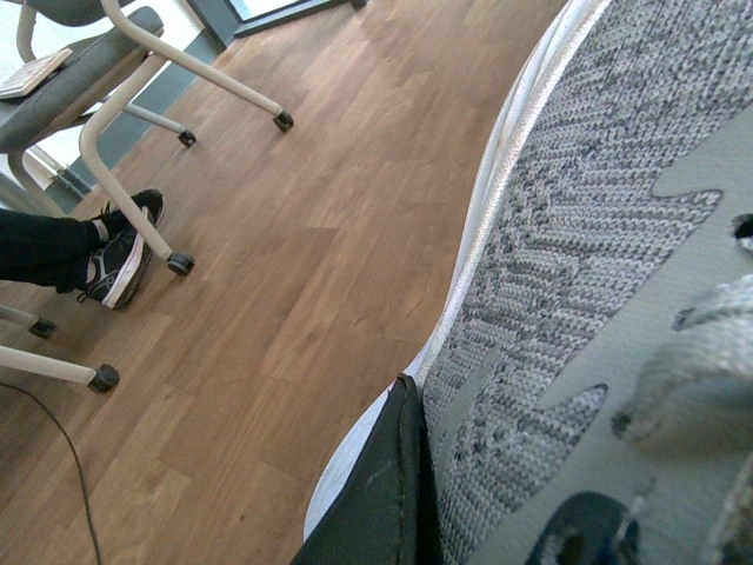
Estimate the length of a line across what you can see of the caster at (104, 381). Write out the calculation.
Physical size: about 5.4 cm
Endpoints: (98, 392), (112, 368)
Size in the image = sqrt((112 - 98)^2 + (392 - 368)^2) = 28 px
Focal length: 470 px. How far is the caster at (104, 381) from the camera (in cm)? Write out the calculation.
Depth = focal length * physical size / size in the image = 470 * 5.4 / 28 = 90.6 cm
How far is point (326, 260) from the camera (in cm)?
87.7
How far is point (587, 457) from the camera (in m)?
0.060
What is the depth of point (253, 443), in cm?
70.6
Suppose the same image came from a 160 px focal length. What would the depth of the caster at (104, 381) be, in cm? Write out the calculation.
Depth = focal length * physical size / size in the image = 160 * 5.4 / 28 = 30.9 cm
